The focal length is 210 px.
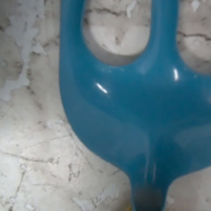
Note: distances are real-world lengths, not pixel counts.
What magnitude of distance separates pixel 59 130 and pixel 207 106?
58 mm

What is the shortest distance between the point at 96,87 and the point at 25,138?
0.123 ft

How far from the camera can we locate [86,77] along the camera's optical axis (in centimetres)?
7.8

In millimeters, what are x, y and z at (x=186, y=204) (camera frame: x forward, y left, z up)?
(85, -35, -40)

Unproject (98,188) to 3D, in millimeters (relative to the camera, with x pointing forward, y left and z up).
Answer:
(90, 3, -33)

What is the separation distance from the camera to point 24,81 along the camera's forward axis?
0.087 metres

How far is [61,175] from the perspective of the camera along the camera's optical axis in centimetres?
9.2

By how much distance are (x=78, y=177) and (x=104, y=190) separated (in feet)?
0.040

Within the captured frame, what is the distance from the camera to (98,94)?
78 millimetres

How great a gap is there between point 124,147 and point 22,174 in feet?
0.156

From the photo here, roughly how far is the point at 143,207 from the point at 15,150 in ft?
0.186

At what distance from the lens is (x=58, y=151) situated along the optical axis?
90 millimetres

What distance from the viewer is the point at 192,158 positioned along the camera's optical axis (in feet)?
0.252

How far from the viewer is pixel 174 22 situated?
0.237 ft

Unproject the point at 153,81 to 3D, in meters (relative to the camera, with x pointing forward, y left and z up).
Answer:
(0.075, -0.018, 0.008)

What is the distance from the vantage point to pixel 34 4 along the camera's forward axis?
0.081 meters

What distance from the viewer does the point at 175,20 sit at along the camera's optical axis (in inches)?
2.85

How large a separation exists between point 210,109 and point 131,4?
4.5 centimetres
